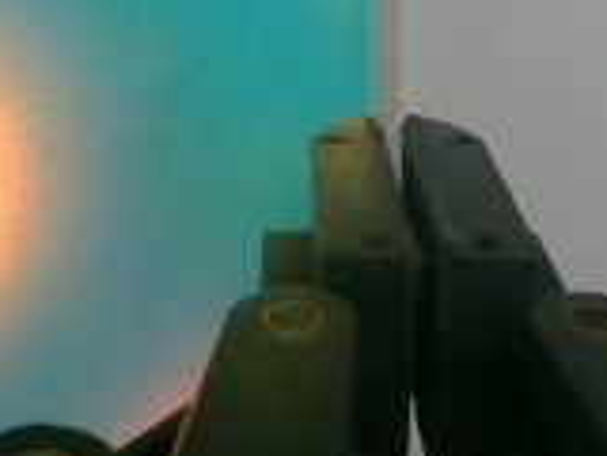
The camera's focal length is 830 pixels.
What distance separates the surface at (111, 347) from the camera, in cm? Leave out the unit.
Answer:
12.3
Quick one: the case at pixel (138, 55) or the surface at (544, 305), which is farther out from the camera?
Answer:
case at pixel (138, 55)
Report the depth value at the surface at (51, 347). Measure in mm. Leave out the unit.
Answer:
124
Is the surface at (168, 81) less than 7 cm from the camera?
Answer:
No
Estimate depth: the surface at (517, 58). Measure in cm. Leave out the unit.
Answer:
22.2
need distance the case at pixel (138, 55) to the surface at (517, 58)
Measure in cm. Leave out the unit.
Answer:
12.7
